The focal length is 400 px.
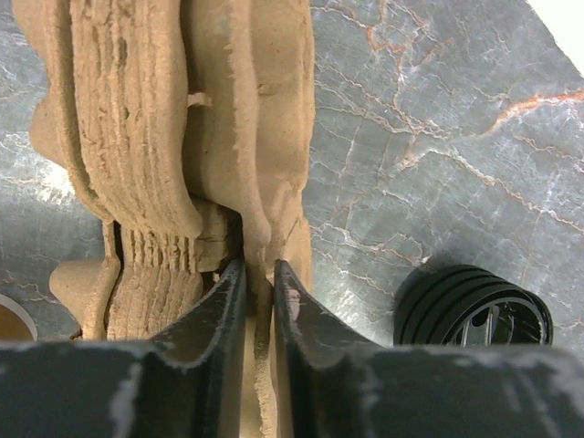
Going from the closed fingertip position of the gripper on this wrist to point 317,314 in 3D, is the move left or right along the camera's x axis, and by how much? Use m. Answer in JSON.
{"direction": "right", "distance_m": 0.018}

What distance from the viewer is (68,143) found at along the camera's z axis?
10.7 cm

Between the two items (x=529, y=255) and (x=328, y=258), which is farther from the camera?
(x=529, y=255)

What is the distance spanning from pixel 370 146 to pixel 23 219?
0.648ft

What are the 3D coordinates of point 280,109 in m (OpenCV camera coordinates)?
(-0.004, -0.036, 0.132)

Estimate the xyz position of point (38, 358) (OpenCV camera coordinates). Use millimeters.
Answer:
(-21, 12, 32)

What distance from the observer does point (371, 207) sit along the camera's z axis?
0.832ft

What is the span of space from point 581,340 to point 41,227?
0.428 meters

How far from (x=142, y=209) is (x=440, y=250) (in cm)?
22.2

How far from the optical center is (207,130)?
0.115 metres

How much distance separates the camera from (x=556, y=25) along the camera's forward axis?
0.803ft

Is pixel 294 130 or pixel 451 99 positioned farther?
pixel 451 99

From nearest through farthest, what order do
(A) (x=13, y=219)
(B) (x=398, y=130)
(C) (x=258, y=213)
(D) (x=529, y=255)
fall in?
(C) (x=258, y=213), (A) (x=13, y=219), (B) (x=398, y=130), (D) (x=529, y=255)

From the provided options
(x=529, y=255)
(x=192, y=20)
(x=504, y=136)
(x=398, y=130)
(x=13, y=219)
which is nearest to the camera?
(x=192, y=20)

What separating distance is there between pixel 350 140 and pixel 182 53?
0.148 metres

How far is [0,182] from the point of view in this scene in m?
0.190

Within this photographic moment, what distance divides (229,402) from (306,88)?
0.341 ft

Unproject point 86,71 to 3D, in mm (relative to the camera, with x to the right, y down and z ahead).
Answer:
(-53, -38, 98)

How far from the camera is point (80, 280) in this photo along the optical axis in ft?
0.498

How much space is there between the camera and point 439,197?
265 mm

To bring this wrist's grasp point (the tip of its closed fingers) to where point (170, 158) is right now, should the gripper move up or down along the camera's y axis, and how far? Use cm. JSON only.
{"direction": "up", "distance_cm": 3.6}

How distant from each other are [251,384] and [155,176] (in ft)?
0.240

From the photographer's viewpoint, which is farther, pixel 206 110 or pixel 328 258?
pixel 328 258

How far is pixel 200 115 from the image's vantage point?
0.114 metres

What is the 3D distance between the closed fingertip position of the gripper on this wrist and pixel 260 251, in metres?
0.022

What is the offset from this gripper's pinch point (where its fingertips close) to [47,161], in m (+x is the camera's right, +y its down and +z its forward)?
(-0.113, -0.048, 0.045)

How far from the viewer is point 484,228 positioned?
28.4 cm
